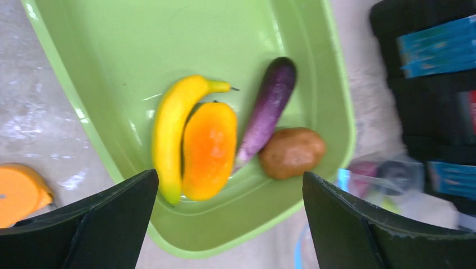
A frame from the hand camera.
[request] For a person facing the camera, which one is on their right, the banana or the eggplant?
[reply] The banana
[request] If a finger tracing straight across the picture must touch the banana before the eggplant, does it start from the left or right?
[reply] Left
